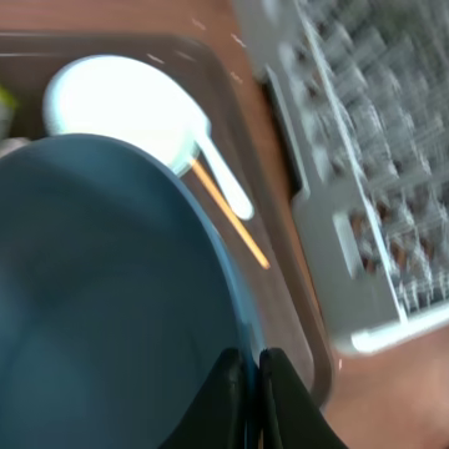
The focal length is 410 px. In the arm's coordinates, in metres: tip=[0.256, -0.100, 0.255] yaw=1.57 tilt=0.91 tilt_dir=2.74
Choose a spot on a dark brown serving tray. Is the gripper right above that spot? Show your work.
Dark brown serving tray: pixel (23, 56)
Spot straight below the gripper: (99, 372)
Gap right in the picture: about -0.103 m
Gap up in the picture: about 0.260 m
Picture right, in the arm's axes = (cos(yaw), sin(yaw)) = (cos(1.57), sin(1.57)) = (0.001, 1.000)
Picture up, in the arm's axes = (-sin(yaw), cos(yaw)) = (-1.000, 0.001)
Move = gap right * picture right + gap up * picture up = -0.103 * (0.001, 1.000) + 0.260 * (-1.000, 0.001) = (-0.260, -0.103) m
New position = tip + move = (0.256, -0.100) + (-0.260, -0.103) = (-0.004, -0.203) m
Distance to move = sqrt((-0.260)^2 + (-0.103)^2) = 0.280 m
Lined up (within 0.02 m)? 0.280 >= 0.02, so no
